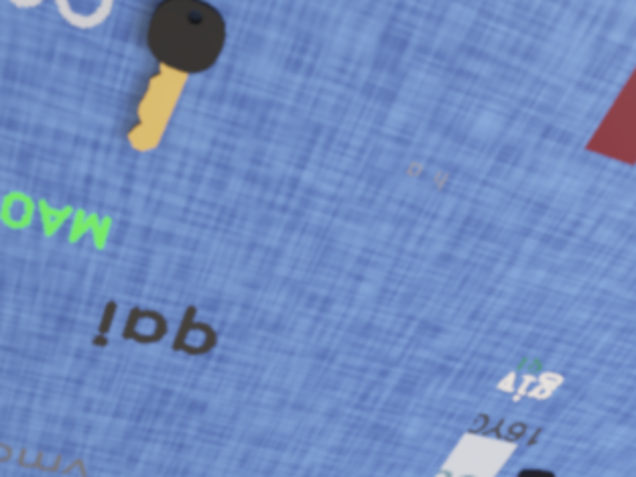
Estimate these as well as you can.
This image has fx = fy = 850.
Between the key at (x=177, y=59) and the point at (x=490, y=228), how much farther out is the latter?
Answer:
The point at (x=490, y=228) is 4.5 cm farther back.
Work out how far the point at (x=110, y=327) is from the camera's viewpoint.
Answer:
Somewhere near 28.9 cm.
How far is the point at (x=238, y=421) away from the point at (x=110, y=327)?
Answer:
I get 6.4 cm.
